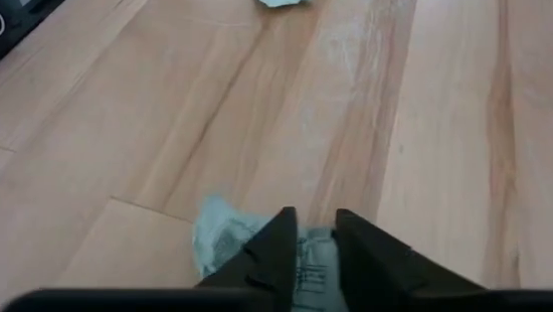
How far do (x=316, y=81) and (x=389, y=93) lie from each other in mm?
25

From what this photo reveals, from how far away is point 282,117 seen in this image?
0.338ft

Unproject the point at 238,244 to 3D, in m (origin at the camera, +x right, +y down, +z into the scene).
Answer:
(-0.010, 0.023, 0.083)

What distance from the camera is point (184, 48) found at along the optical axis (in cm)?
11.6

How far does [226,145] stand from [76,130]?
0.152 ft

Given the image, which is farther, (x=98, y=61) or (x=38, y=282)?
(x=98, y=61)

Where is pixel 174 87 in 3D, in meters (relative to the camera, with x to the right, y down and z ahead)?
(-0.034, -0.023, 0.109)

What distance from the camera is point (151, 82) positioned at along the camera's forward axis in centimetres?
10.9

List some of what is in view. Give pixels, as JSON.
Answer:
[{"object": "crumpled pale green-and-white packet", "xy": [222, 239]}]

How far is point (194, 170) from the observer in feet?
0.310

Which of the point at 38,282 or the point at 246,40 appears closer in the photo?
the point at 38,282

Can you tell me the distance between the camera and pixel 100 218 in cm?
8.8

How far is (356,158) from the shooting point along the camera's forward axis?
0.316ft

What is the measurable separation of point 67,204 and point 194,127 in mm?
41

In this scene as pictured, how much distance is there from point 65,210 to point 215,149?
0.144ft

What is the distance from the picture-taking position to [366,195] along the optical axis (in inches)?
3.57

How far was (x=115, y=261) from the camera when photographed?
0.083m

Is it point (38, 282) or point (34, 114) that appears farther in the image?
point (34, 114)
